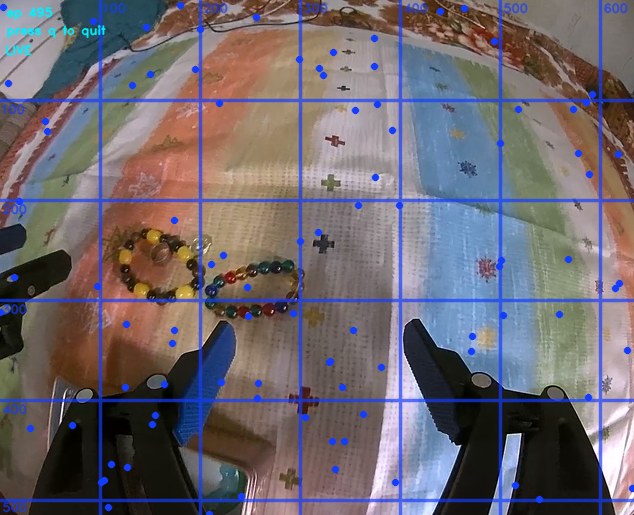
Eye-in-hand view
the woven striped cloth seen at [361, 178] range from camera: 23.2cm
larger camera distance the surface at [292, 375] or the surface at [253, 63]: The surface at [253, 63]
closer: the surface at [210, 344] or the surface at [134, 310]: The surface at [210, 344]
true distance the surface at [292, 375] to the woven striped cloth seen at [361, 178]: 16.8cm
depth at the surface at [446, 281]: 19.8cm
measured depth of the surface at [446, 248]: 20.8cm
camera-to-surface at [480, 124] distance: 28.6cm
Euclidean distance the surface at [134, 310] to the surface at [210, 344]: 14.5cm
